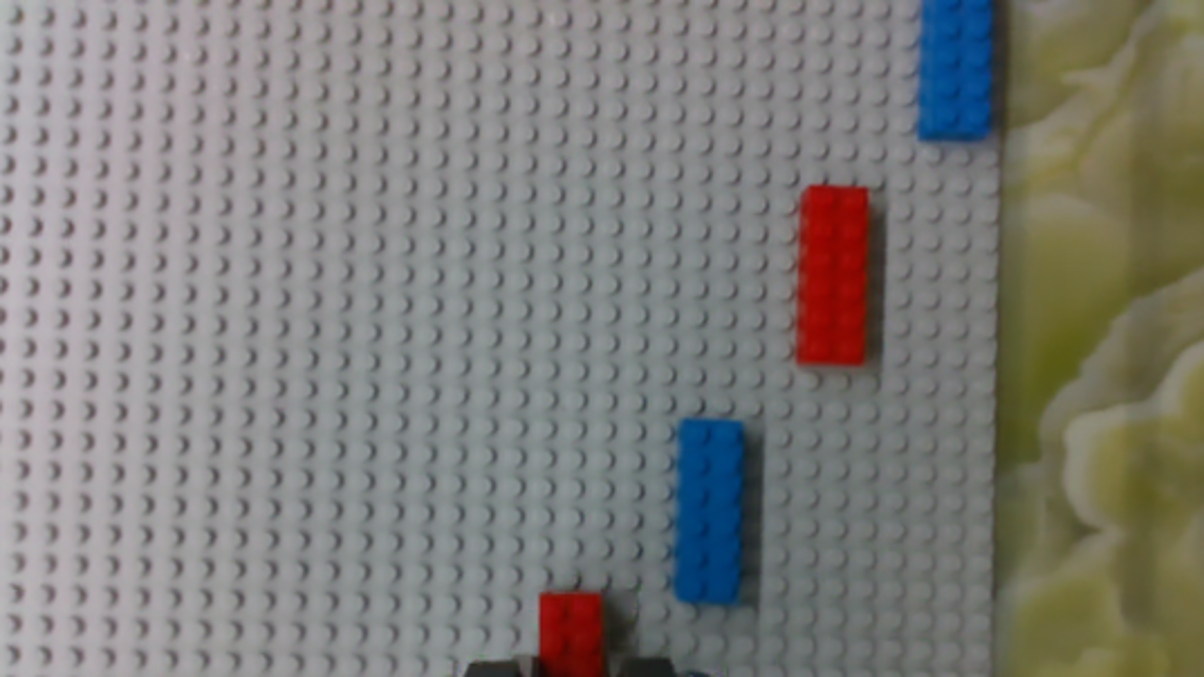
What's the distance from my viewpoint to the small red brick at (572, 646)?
I'd say 25 cm.
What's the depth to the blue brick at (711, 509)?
Depth: 26 cm.
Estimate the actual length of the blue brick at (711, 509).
5 cm.
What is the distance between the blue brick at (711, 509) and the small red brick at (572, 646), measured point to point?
Just about 5 cm.
